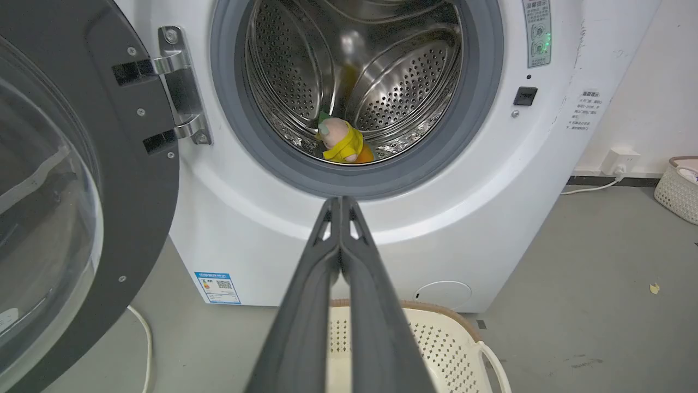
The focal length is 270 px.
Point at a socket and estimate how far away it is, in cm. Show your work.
Location: (621, 157)
Edges: (610, 176), (628, 148)
Apparent size = √((628 − 610)² + (176 − 148)²) = 33 px
Physical size ≈ 11.6 cm
Depth = focal length × physical size ÷ apparent size = 270 × 11.6 ÷ 33 = 94.9 cm
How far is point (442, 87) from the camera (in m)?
0.686
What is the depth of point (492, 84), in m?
0.309
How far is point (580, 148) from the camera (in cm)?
33.2
